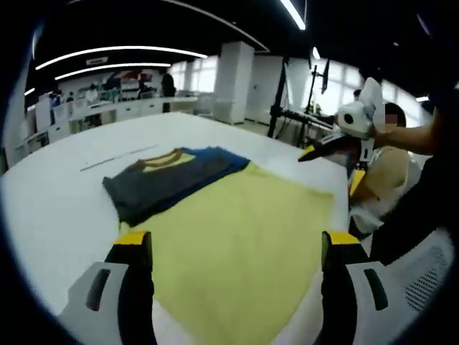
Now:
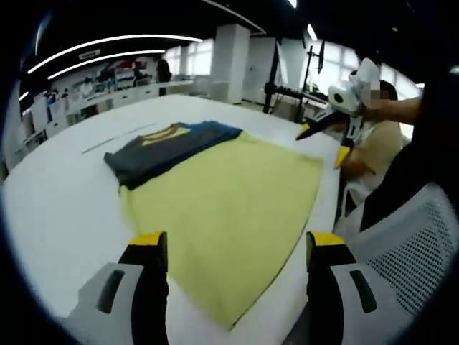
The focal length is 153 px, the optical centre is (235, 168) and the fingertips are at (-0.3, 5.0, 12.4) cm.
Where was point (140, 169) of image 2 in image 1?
[141, 204]
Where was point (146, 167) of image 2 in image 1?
[148, 202]
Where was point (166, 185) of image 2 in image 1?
[170, 223]
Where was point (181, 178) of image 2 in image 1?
[186, 218]
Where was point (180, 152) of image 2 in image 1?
[184, 185]
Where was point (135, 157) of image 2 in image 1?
[135, 186]
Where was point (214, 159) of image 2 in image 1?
[221, 195]
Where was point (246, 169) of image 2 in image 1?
[256, 209]
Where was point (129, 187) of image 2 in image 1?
[130, 223]
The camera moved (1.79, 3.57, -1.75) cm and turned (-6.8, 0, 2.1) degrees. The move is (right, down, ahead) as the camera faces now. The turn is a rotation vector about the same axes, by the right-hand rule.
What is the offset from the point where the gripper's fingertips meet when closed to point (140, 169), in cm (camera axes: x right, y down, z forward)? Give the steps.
Match in image 1: (141, 204)
Lens distortion: too large to triangulate
Estimated depth ≈ 22.6 cm
Right of the camera ≈ -16.5 cm
Down from the camera ≈ 0.3 cm
From the fingertips = (right, down, depth) - fingertips = (-16.5, 0.3, 22.6) - (-0.3, 5.0, 12.4) = (-16.2, -4.7, 10.2) cm
Between the fingers? no
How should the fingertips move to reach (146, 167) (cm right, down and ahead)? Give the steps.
Match in image 1: (148, 202)
Lens distortion: too large to triangulate
Estimated depth ≈ 23.3 cm
Right of the camera ≈ -15.5 cm
Down from the camera ≈ -0.1 cm
From the fingertips = (right, down, depth) - fingertips = (-15.5, -0.1, 23.3) - (-0.3, 5.0, 12.4) = (-15.2, -5.1, 10.9) cm
Between the fingers? no
